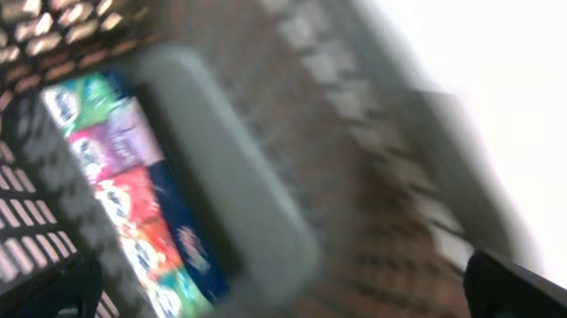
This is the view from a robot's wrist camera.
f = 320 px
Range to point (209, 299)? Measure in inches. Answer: 13.0 in
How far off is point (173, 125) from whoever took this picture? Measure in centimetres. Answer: 38.7 cm
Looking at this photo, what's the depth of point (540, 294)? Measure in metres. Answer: 0.065 m
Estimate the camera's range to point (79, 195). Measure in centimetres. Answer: 33.8 cm
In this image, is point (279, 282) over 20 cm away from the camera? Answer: yep
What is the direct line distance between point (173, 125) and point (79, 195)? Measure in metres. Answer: 0.125 m
